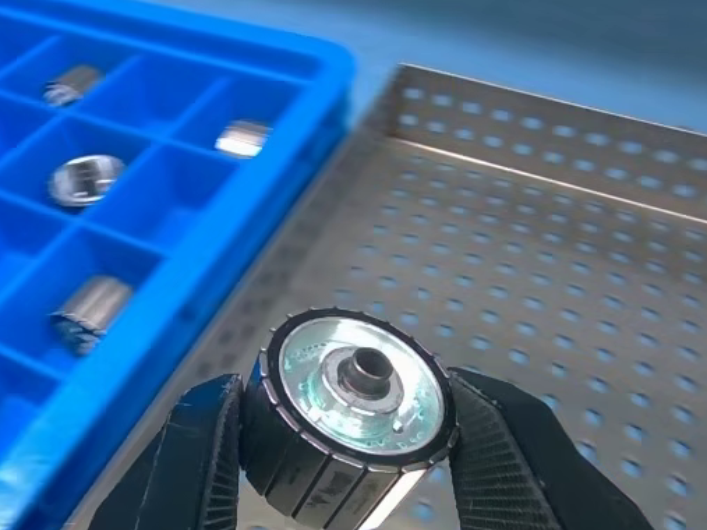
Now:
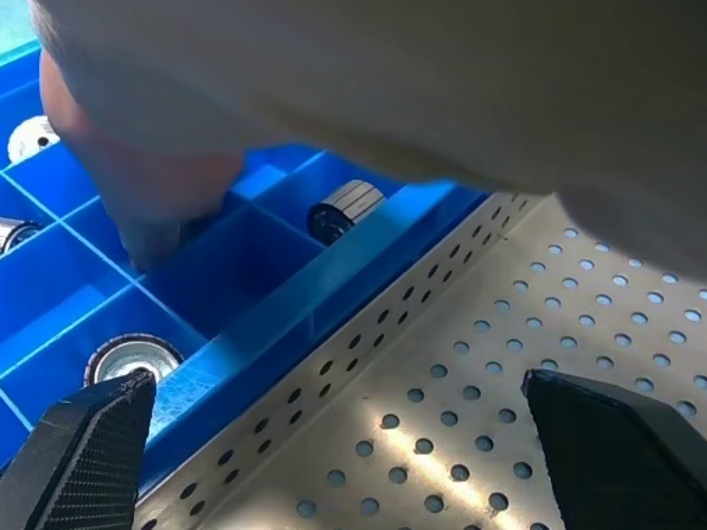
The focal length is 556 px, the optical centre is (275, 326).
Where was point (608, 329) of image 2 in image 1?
hidden
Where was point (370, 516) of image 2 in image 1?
out of view
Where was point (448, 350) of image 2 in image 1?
hidden
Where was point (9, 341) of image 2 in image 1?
out of view
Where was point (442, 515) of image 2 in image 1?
out of view
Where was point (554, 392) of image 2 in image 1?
on the gripper
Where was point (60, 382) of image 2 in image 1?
out of view
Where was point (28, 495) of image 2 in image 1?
on the gripper
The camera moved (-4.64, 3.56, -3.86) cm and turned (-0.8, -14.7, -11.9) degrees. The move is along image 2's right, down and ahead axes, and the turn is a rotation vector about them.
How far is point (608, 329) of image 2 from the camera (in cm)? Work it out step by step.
Same point in image 1: hidden, so can't triangulate
Depth ≈ 23.6 cm
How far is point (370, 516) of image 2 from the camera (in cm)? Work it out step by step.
Same point in image 1: out of view, so can't triangulate
Depth ≈ 19.1 cm
